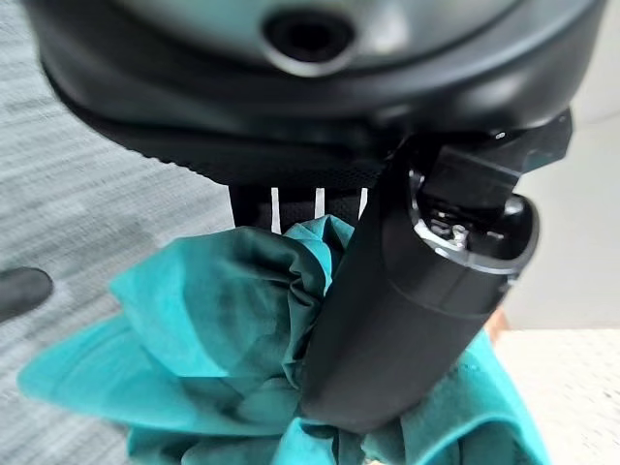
spatial distance the spot at (x=435, y=193) to the spot at (x=524, y=429) (metres)	0.058
the spot at (x=14, y=201)–the spot at (x=325, y=419) distance (metres)	0.601
the spot at (x=101, y=251) depth value (metres)	0.491
the spot at (x=14, y=201) rearward offset from the spot at (x=325, y=419) (metres)	0.358
lens-to-spot at (x=270, y=138) distance (metres)	0.059
the spot at (x=273, y=51) distance to camera (metres)	0.044
